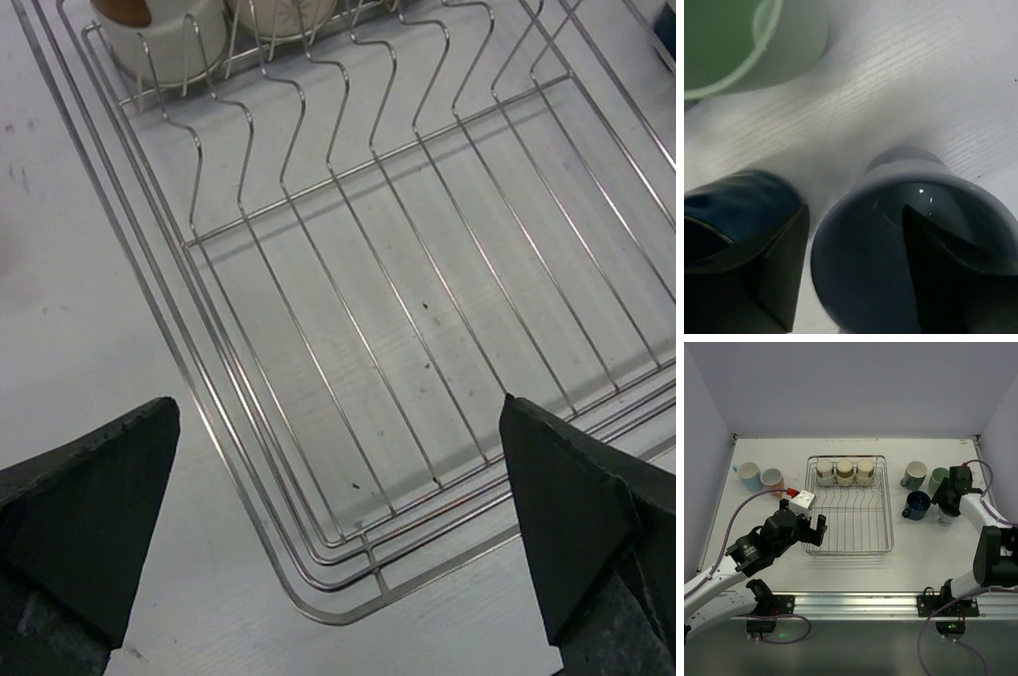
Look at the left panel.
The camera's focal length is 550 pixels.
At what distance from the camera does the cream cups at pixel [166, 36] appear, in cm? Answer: 31.2
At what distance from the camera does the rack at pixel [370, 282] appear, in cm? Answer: 35.2
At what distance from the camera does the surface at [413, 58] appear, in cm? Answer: 38.8
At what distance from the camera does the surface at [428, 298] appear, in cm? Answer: 34.9
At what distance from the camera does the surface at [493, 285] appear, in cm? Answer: 35.0
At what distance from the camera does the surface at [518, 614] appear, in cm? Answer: 30.7
